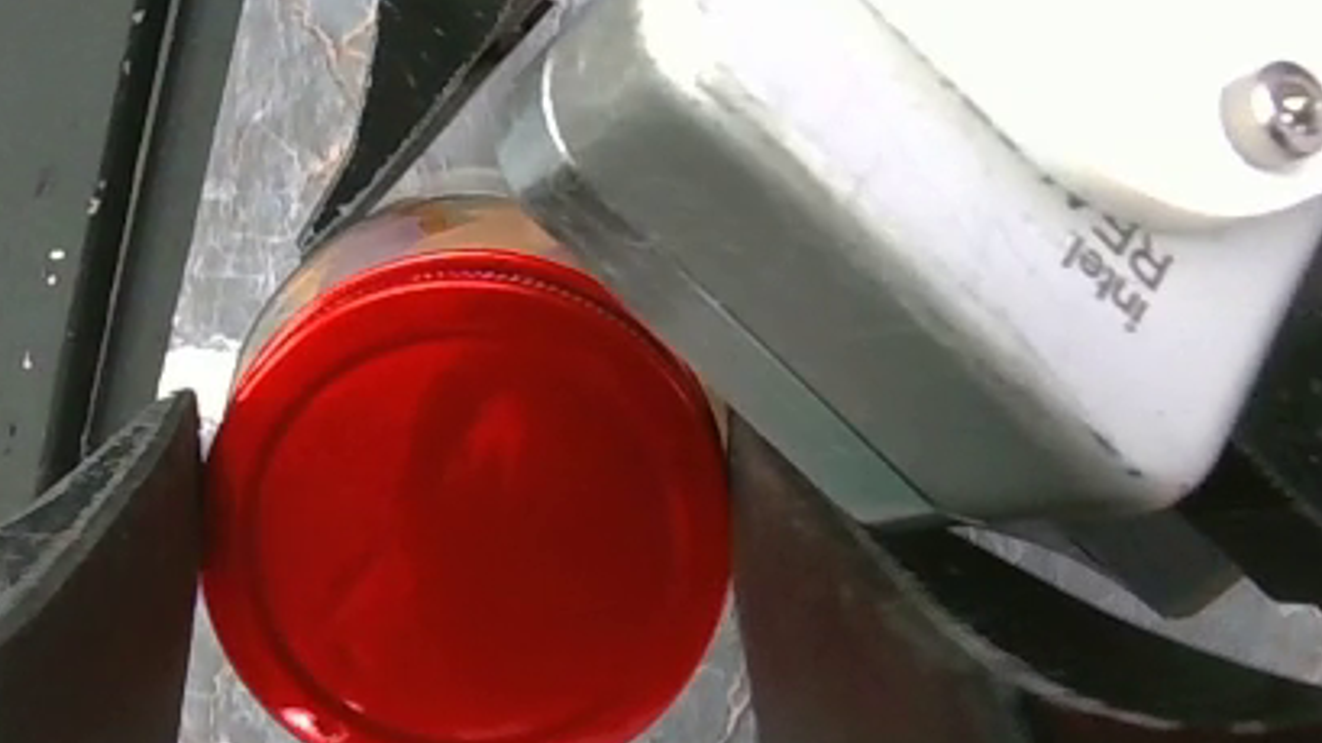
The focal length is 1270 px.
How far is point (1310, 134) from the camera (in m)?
0.067
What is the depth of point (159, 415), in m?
0.145
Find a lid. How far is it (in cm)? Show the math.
Pixel: (467, 528)
Edge pixels: (208, 521), (732, 521)
Size in the image = 732 − 208 = 524 px
True size ≈ 6.0 cm
Distance = focal length × true size / size in the image = 1270 × 6.0 / 524 = 14.5 cm
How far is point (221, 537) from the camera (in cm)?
14.6
